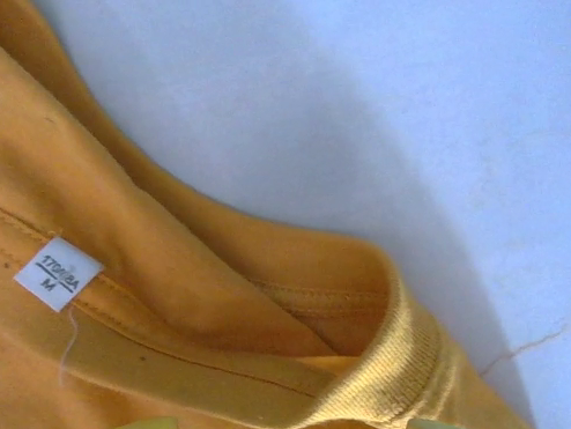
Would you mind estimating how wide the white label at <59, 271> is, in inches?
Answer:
0.7
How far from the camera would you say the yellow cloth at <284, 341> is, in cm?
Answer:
12.9
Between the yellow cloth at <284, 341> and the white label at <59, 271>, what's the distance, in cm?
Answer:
6.6
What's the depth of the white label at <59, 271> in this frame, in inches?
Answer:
4.9
